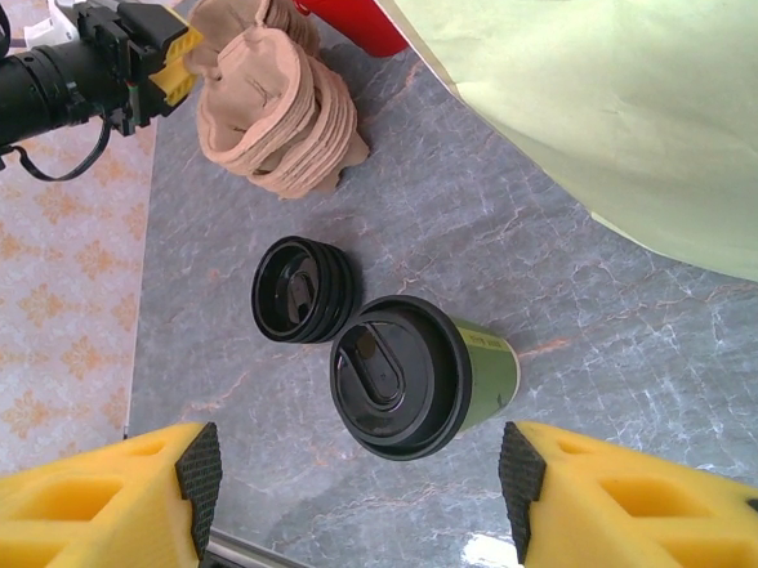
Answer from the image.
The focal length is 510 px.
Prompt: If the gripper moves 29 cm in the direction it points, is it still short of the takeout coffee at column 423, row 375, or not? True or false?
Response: false

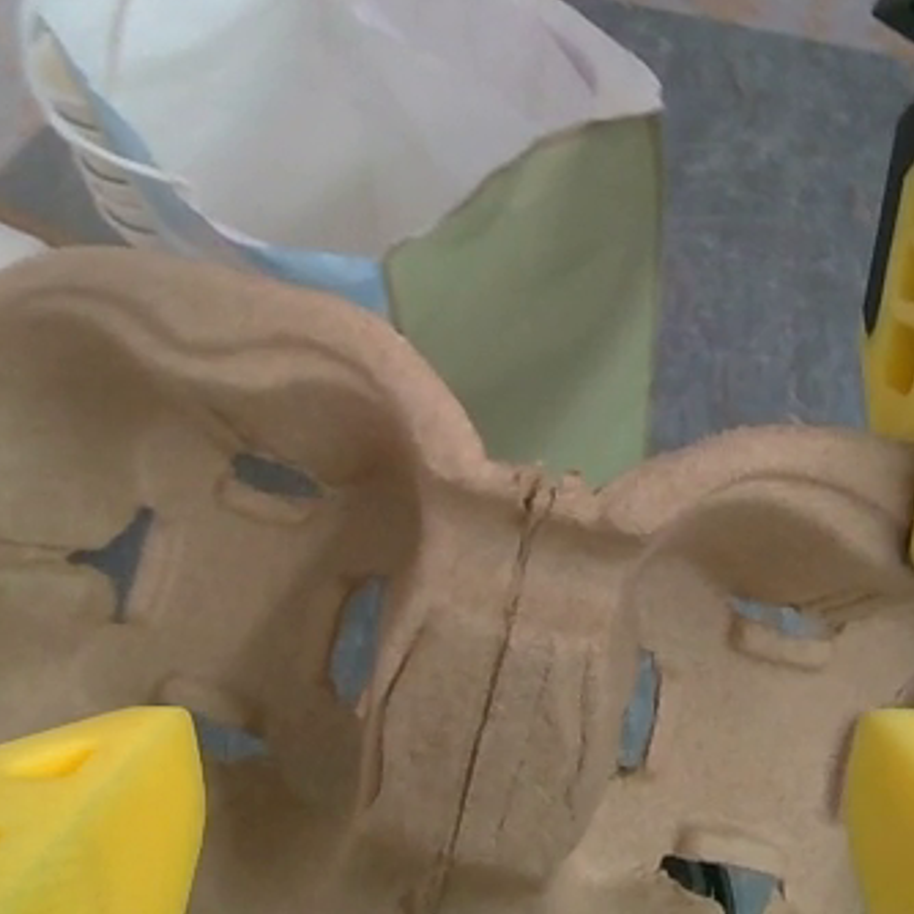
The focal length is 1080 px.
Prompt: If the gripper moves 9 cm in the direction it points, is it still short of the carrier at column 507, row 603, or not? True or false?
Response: false

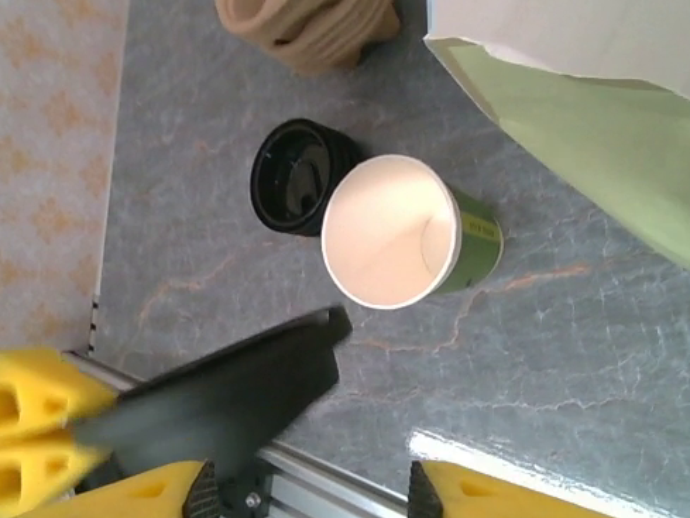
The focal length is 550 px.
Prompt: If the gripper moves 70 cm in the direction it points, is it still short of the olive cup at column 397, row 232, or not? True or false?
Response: false

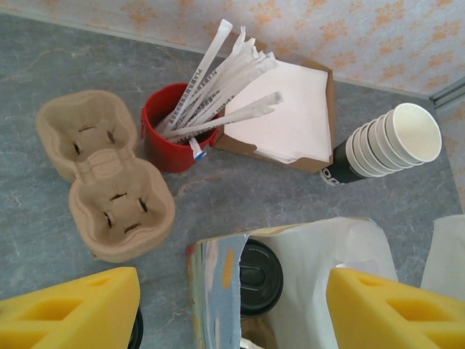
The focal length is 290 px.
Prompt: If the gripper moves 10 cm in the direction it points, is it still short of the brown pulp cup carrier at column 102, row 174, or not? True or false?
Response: true

